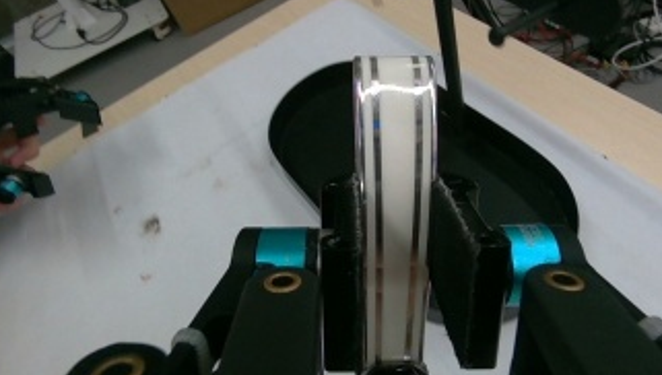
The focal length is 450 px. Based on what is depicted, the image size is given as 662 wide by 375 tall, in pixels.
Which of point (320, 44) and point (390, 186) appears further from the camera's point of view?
point (320, 44)

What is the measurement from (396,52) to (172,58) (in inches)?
59.87

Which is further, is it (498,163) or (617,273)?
(498,163)

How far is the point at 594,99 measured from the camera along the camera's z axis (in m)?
0.407

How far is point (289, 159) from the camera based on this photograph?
1.412 feet

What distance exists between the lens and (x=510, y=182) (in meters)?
0.351

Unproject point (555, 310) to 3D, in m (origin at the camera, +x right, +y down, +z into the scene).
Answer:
(0.031, 0.017, 0.060)

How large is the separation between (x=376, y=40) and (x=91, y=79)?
170.3cm

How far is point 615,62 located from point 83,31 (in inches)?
78.48

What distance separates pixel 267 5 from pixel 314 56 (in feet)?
4.979

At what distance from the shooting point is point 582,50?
4.191 ft

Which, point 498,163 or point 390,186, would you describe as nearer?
point 390,186

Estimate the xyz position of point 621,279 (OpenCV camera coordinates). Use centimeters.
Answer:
(19.5, 6.2, 29.1)

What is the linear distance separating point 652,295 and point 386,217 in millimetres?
278

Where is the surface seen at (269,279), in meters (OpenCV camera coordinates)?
(-0.009, 0.014, 0.069)

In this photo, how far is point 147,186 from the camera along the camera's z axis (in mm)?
465

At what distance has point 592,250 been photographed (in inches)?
12.11

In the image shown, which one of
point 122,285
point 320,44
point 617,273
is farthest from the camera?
point 320,44

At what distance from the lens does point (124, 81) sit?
1779mm

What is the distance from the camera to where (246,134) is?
469mm

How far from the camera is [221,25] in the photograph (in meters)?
1.855

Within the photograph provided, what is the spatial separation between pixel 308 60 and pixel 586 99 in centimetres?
29.3

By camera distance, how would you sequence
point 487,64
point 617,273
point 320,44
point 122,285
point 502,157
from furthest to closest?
point 320,44, point 487,64, point 122,285, point 502,157, point 617,273
